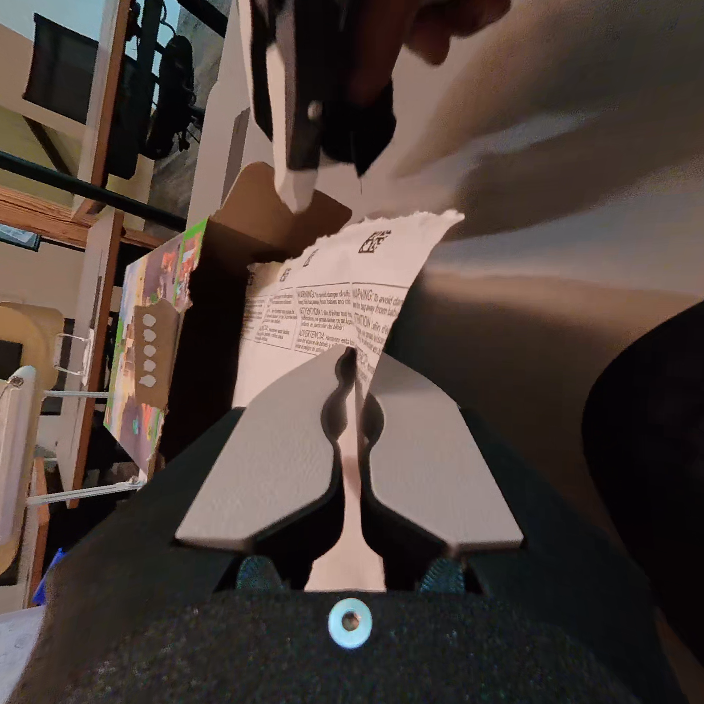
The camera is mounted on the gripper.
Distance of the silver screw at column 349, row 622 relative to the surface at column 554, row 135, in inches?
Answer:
8.4 inches
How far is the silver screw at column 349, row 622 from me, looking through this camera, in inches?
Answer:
1.9 inches
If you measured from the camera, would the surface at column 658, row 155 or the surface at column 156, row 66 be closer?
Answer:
the surface at column 658, row 155
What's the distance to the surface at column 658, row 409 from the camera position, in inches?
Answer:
4.6 inches
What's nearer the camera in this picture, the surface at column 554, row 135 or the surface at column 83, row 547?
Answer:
the surface at column 83, row 547
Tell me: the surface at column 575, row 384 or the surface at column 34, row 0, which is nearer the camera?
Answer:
the surface at column 575, row 384
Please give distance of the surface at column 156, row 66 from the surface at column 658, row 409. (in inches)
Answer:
113.7 inches
